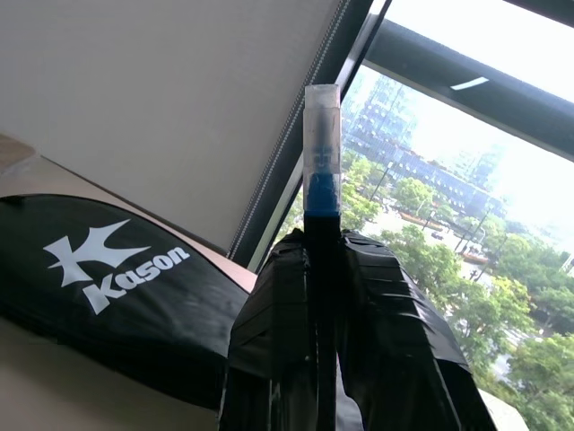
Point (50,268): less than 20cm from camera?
nope
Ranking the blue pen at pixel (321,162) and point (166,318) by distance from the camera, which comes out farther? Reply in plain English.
point (166,318)
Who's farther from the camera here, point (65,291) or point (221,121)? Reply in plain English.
I'd go with point (221,121).
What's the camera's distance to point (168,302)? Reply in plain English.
That's 29.2cm.
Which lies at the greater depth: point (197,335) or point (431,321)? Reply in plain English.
Farther: point (197,335)
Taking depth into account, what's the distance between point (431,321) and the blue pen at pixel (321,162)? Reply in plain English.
I'd say 4.8cm.
